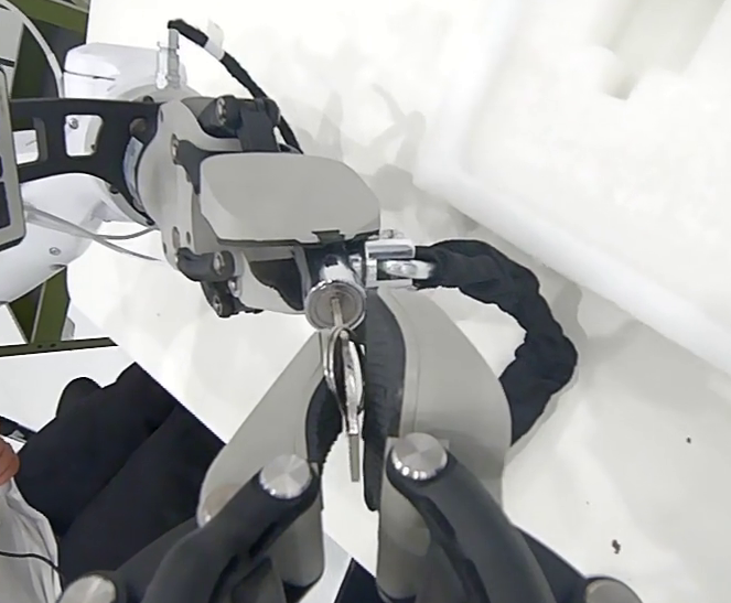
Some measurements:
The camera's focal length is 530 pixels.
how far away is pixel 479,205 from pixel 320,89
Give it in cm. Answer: 16.6 cm
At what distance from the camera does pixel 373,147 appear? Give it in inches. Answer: 13.3 in
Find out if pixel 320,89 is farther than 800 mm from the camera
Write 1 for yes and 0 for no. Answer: 0
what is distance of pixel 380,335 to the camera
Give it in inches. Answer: 4.5 in
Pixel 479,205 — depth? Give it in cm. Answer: 25.5 cm
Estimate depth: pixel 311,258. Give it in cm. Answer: 18.2 cm
